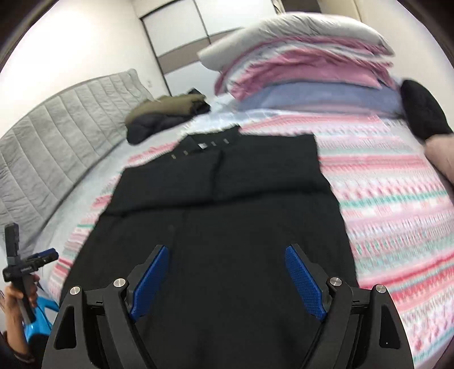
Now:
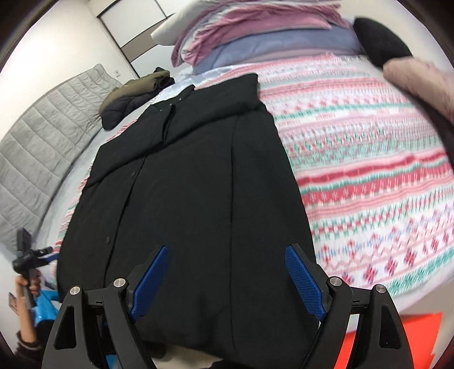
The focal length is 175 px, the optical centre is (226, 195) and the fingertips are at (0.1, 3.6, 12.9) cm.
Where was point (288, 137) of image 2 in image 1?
[352, 233]
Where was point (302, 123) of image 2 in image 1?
[364, 216]
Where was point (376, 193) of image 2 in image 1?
[410, 298]
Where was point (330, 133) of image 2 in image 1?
[386, 233]
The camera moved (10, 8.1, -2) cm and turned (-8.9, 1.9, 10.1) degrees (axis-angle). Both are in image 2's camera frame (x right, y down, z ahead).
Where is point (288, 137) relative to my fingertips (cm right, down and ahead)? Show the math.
In image 1: (352, 233)
Lens distortion: too large to triangulate
Estimated depth ≈ 25.0 cm
Right of the camera ≈ 9.8 cm
Down from the camera ≈ -9.0 cm
Offset = (right, down, depth) - fingertips = (9.8, -9.0, 25.0) - (0.1, 3.6, 12.9) = (9.7, -12.6, 12.1) cm
Would closing now pinch that exact spot? no
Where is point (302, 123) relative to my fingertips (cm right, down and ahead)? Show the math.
In image 1: (364, 216)
Lens distortion: too large to triangulate
Estimated depth ≈ 25.9 cm
Right of the camera ≈ 13.0 cm
Down from the camera ≈ -12.3 cm
Offset = (right, down, depth) - fingertips = (13.0, -12.3, 25.9) - (0.1, 3.6, 12.9) = (12.9, -15.9, 13.0) cm
Would closing now pinch that exact spot? no
